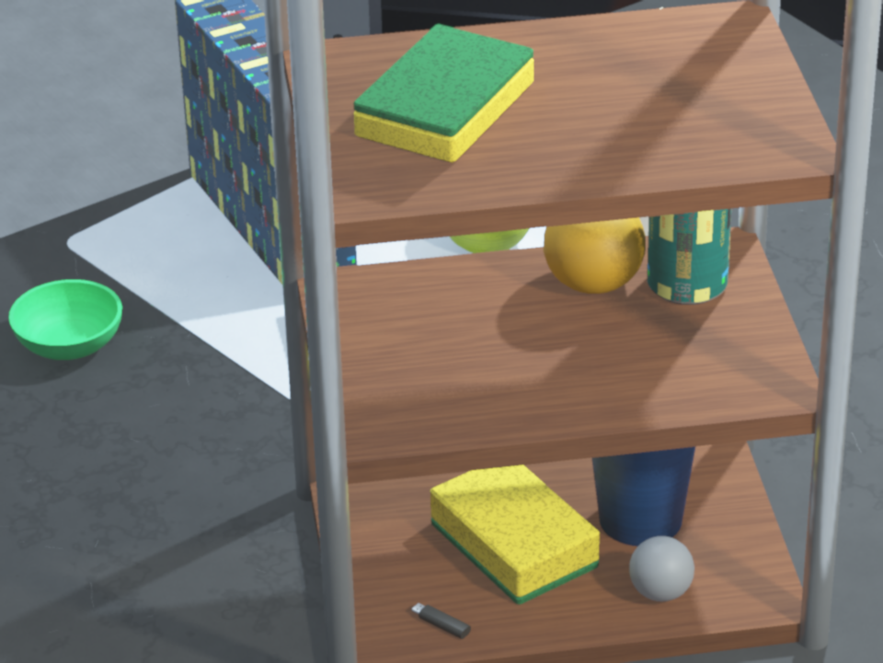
- Out of the sponge at pixel (443, 92) and the spot at (174, 98), which one is the farther away? Answer in a sentence.
- As for the sponge at pixel (443, 92) and the spot at (174, 98), the farther away is the spot at (174, 98).
- What depth would a depth sensor at the camera report for the plug at pixel (442, 621)? Answer in a sentence.
- The camera's distance to the plug at pixel (442, 621) comes out to 1.81 metres.
- What's the z-distance of the spot at (11, 319) from the camera? Answer in a sentence.
- The range from the camera to the spot at (11, 319) is 2.08 metres.
- Who's closer to the camera, the spot at (20, 311) or the ball at pixel (661, 568)? Answer in a sentence.
- Between the spot at (20, 311) and the ball at pixel (661, 568), the one more in the foreground is the ball at pixel (661, 568).
